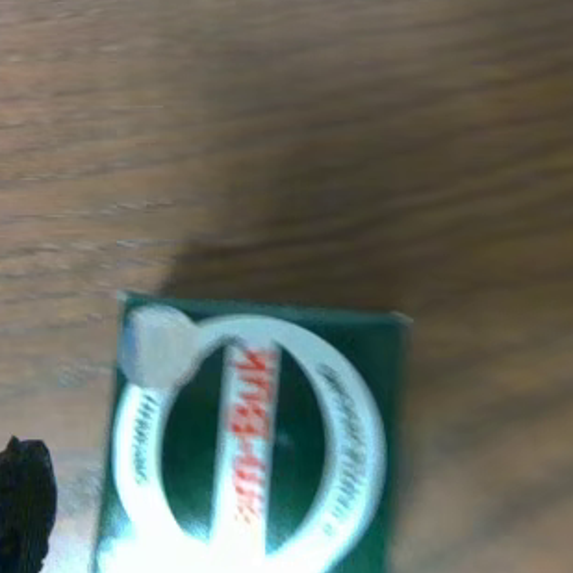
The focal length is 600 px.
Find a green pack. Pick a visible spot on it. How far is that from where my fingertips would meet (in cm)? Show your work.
Where the fingertips would meet: at (347, 494), depth ≈ 9.5 cm
Green pack: at (245, 514), depth ≈ 12.3 cm
Forward = object depth - fingertip depth = 12.3 - 9.5 = 2.8 cm
Right of the fingertips ≈ -2.1 cm
Down from the fingertips ≈ 1.4 cm
Distance = √(forward² + right² + down²) = √(2.8² + (-2.1)² + 1.4²) = 3.8 cm
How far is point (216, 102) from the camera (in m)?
0.16
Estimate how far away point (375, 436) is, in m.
0.13
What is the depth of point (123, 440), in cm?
12.2
